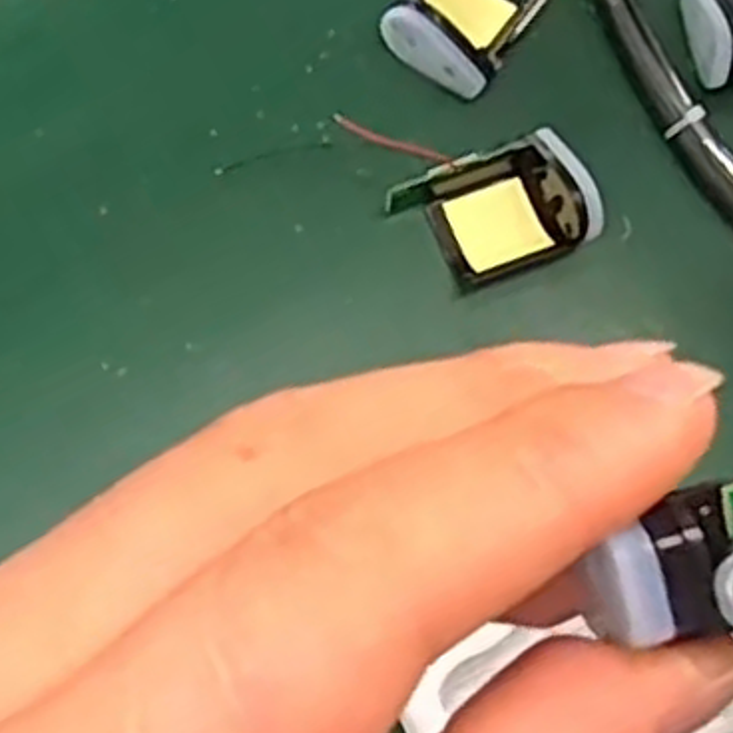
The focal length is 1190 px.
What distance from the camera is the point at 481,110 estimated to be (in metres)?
0.368

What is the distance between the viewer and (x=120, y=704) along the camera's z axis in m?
0.094

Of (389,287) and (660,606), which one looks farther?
(389,287)

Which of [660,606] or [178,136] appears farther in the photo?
[178,136]

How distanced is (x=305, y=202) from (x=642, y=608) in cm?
24.9

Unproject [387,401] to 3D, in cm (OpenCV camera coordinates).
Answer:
(0.2, 0.4, 13.0)

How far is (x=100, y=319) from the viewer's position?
33.6 centimetres

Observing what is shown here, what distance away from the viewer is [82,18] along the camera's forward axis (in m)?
0.354

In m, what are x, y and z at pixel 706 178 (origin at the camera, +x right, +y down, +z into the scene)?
(0.101, -0.057, 0.365)

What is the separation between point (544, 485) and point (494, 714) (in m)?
0.027

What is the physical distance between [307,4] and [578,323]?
13.0 cm

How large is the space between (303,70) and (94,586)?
0.896 ft

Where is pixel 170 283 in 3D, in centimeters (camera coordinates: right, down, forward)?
(-5.7, -2.4, 34.2)

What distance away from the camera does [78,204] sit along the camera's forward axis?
34.0 centimetres

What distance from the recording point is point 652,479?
11.8cm

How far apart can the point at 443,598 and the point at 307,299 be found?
0.246m

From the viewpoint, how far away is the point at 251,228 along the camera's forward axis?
13.75 inches

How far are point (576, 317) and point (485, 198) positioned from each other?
0.044 metres

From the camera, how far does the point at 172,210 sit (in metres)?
0.345

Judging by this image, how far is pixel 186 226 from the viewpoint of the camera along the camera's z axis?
13.61 inches
